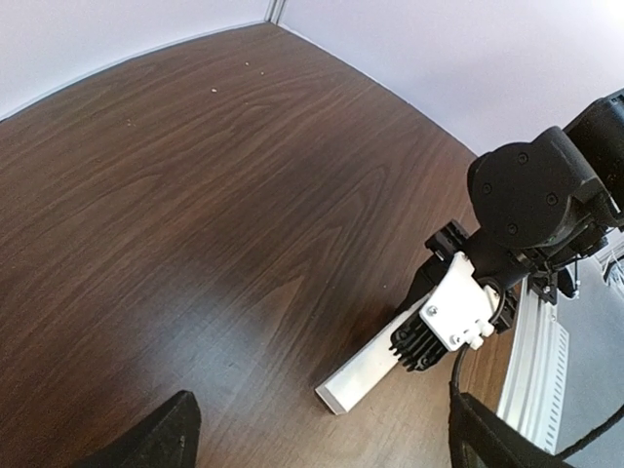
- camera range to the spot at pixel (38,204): 24.5 cm
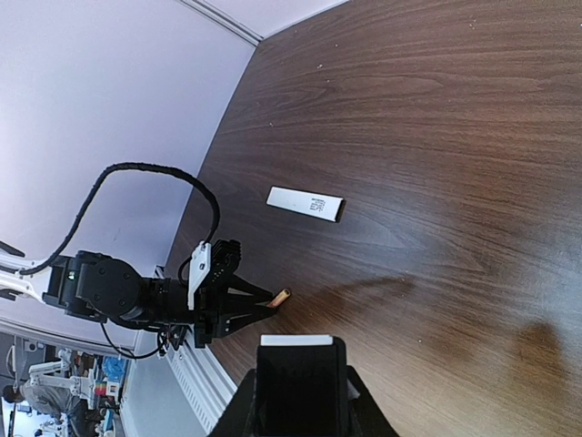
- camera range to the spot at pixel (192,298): 32.0 cm
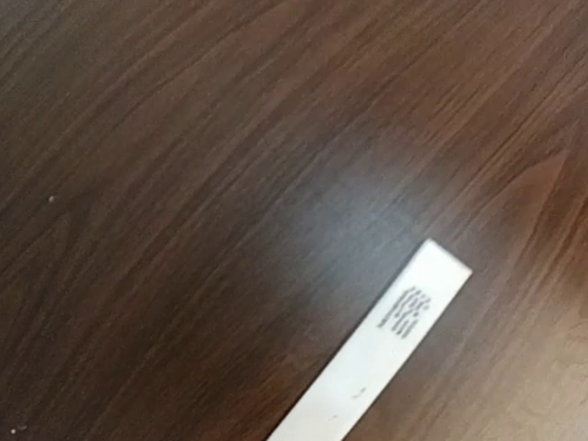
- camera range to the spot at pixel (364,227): 23.9 cm
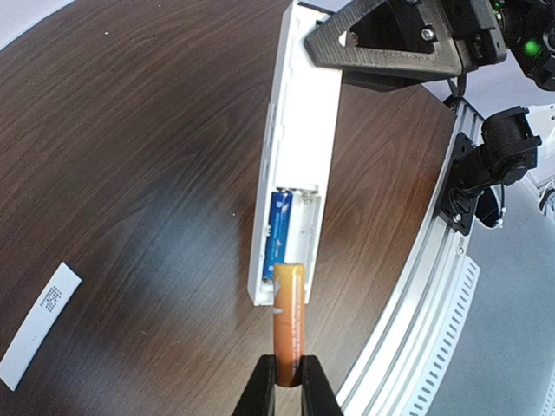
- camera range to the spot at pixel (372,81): 15.4 cm
